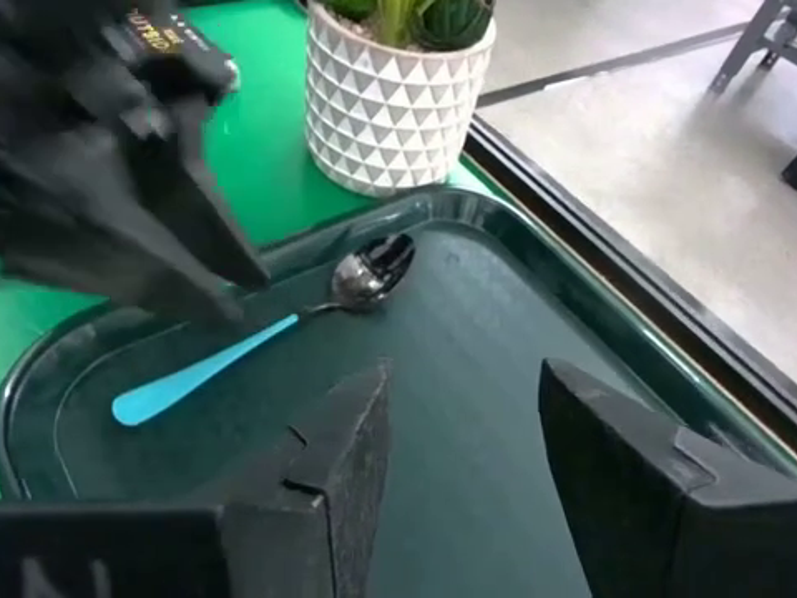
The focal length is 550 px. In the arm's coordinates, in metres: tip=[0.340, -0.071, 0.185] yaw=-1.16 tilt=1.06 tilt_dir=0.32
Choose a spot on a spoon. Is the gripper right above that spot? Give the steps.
Spoon: at (372, 268)
Going straight down, the gripper lands at: (381, 590)
Gap right in the picture ≈ -0.017 m
Gap up in the picture ≈ 0.184 m
Picture right, in the arm's axes = (cos(yaw), sin(yaw)) = (cos(-1.16), sin(-1.16)) = (0.399, -0.917)
Picture up, in the arm's axes = (-sin(yaw), cos(yaw)) = (0.917, 0.399)
Move = gap right * picture right + gap up * picture up = -0.017 * (0.399, -0.917) + 0.184 * (0.917, 0.399) = (0.162, 0.089) m
Goal = tip + move = (0.340, -0.071) + (0.162, 0.089) = (0.502, 0.018) m
Distance to move = sqrt(0.162^2 + 0.089^2) = 0.185 m
Lined up (within 0.02 m)? 0.185 >= 0.02, so no
